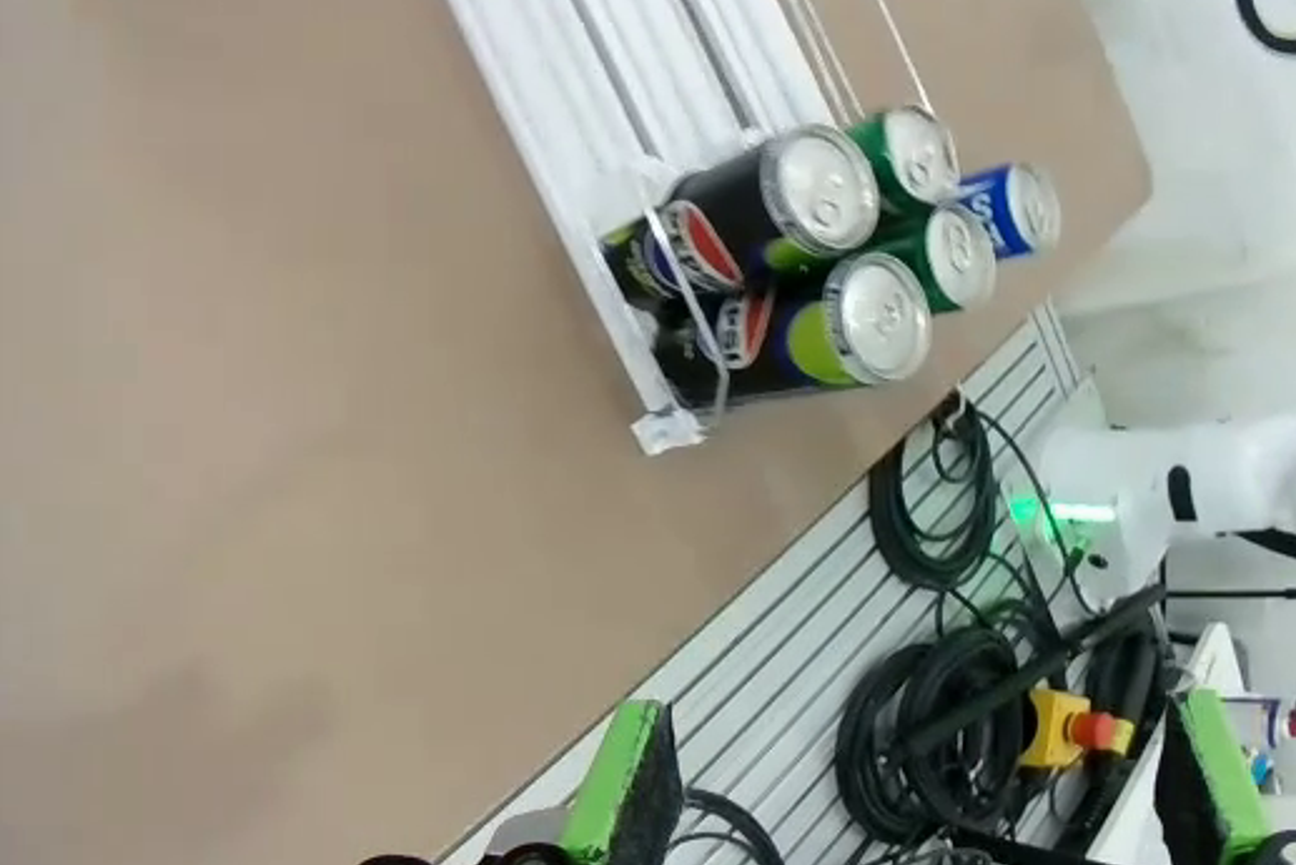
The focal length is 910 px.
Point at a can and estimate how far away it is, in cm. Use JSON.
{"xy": [1011, 196], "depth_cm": 45.6}
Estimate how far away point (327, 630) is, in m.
0.348
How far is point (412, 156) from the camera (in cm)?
38.7
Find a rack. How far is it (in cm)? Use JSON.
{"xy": [642, 53], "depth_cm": 47.0}
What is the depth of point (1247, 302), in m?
1.830
